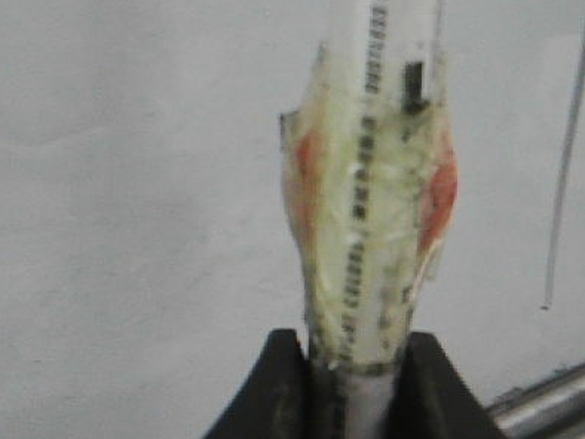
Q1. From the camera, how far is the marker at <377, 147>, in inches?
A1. 3.7in

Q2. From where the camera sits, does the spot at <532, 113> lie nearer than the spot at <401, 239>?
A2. No

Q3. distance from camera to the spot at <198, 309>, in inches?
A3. 6.8in

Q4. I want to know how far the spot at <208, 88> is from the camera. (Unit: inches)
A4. 5.9in

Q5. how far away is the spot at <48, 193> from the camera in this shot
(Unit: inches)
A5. 5.6in

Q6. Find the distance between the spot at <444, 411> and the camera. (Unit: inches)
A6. 3.5in

